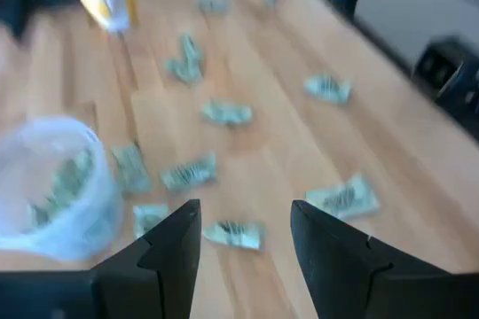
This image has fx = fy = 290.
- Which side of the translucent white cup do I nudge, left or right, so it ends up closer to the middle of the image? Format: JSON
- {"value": "left"}
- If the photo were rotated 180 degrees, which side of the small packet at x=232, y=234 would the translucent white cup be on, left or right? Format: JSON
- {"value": "right"}
